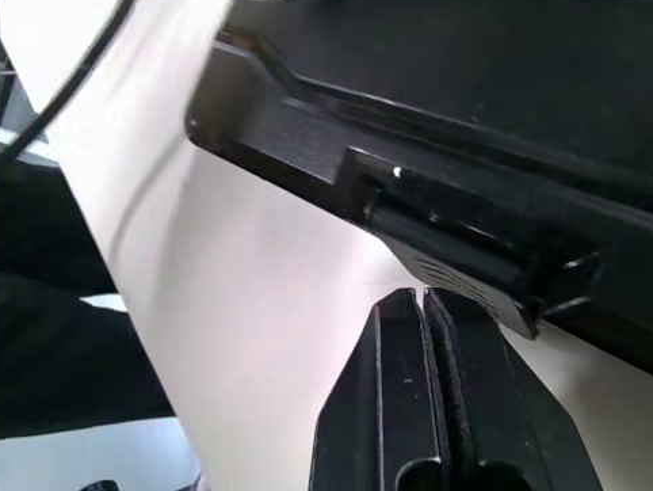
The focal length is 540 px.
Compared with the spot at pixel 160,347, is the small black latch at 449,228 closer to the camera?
yes
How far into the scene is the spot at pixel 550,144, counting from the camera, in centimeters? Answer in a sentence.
The spot at pixel 550,144 sits 7cm from the camera.
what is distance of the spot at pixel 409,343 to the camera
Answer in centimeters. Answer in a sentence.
The distance from the camera to the spot at pixel 409,343 is 7cm.
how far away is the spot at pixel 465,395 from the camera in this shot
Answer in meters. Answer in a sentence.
The spot at pixel 465,395 lies at roughly 0.06m from the camera.
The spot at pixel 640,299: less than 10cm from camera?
yes
